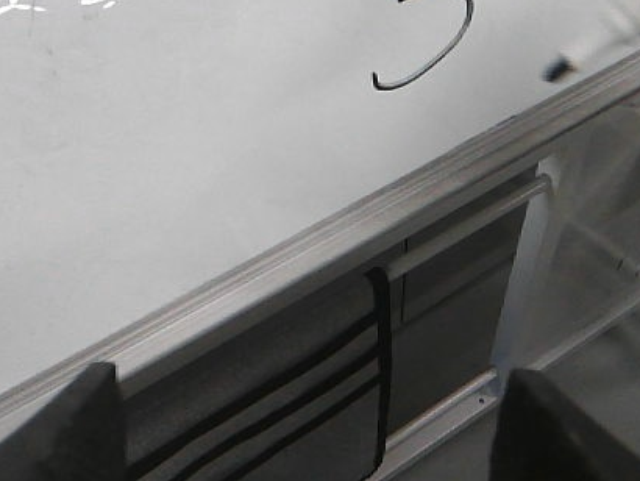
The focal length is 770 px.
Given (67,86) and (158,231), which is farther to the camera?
(158,231)

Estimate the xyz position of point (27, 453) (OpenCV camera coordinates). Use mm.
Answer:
(-32, 23, 84)

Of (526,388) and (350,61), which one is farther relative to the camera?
(350,61)

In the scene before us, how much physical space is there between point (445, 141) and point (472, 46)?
45 millimetres

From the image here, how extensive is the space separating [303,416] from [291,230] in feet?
0.68

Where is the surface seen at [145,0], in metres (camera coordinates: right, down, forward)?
(-0.065, -0.090, 0.285)

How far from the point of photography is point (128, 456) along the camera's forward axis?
42.3cm

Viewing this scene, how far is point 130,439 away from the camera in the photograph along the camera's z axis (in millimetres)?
416

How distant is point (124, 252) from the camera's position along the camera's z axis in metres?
0.30

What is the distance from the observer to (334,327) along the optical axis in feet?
1.51

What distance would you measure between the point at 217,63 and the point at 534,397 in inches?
9.02

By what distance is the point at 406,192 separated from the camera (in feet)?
1.17

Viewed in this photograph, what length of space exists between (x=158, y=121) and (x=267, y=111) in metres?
0.05

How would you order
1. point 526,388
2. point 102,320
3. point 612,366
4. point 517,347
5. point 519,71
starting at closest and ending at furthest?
1. point 526,388
2. point 102,320
3. point 519,71
4. point 517,347
5. point 612,366

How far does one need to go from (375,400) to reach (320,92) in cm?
29.6

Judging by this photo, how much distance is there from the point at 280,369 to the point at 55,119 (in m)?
0.22

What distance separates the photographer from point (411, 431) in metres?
0.69

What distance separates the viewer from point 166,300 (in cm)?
31.8

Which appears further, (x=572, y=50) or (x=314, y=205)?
(x=572, y=50)

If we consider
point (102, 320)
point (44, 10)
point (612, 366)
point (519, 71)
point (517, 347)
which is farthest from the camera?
point (612, 366)

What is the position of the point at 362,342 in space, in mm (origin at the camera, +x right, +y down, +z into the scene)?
(27, 64, 487)

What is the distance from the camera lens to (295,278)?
33.8 cm

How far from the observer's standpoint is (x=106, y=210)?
297 millimetres
